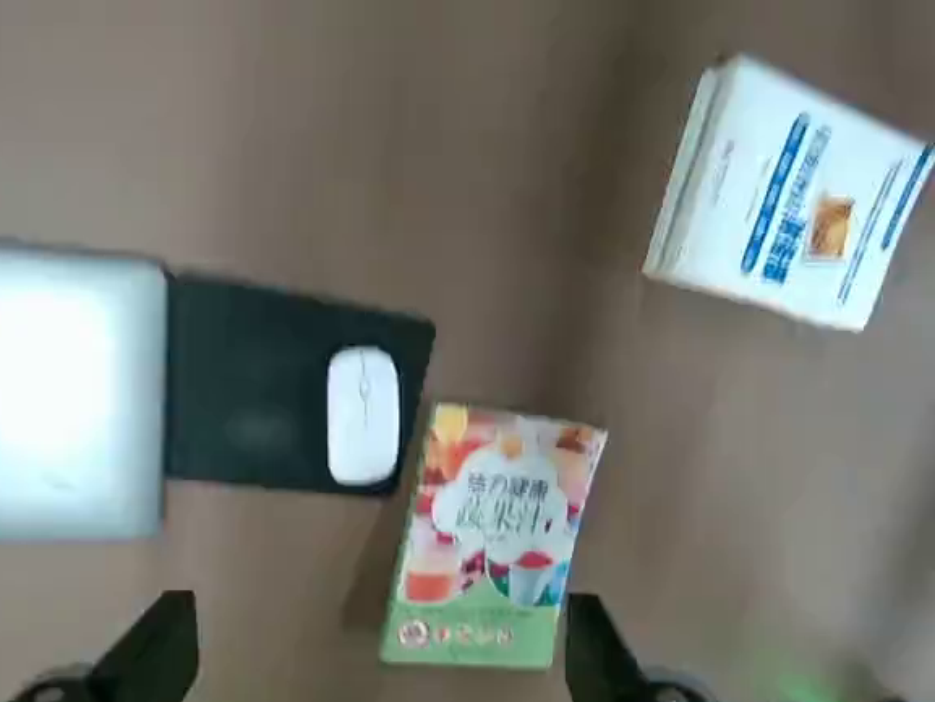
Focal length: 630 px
If the image is turned a quarter turn counterclockwise, does the book end up lower or higher than the laptop? higher
If a text caption were centered exactly between the laptop and the book, on which side of the caption would the book be: right or left? right
